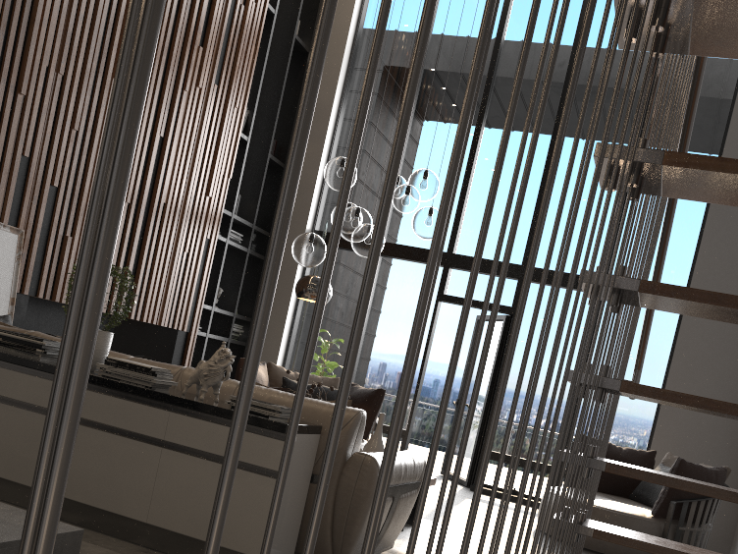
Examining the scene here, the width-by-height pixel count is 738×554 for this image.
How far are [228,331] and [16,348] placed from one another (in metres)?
5.60

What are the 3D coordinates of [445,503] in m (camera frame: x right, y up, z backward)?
(0.69, -2.03, -7.57)

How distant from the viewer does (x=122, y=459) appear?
3814mm

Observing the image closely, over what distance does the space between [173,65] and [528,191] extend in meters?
4.06

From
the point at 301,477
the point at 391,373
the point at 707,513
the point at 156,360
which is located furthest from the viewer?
the point at 391,373

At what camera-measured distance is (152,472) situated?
3.75m

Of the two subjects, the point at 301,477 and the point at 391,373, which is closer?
the point at 301,477

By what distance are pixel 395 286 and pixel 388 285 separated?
0.28 ft

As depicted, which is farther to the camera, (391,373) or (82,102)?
(391,373)

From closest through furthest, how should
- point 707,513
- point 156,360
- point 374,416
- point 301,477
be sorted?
point 301,477 < point 707,513 < point 374,416 < point 156,360

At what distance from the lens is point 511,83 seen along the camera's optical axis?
33.0 feet

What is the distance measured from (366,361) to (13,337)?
239 inches

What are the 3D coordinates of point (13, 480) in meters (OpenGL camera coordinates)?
(-1.70, -0.96, -3.98)

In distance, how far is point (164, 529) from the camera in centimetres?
371

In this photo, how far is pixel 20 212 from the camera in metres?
6.34

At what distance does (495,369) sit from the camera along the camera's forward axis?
9507mm

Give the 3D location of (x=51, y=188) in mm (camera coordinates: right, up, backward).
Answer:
(-2377, 651, -6615)

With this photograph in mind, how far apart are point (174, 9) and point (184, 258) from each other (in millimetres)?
2168

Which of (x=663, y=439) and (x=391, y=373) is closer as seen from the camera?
(x=663, y=439)

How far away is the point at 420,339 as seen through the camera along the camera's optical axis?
0.77 meters

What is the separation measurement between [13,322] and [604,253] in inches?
225

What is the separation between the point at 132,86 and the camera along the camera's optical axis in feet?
0.88

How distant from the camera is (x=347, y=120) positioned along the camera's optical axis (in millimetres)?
10632
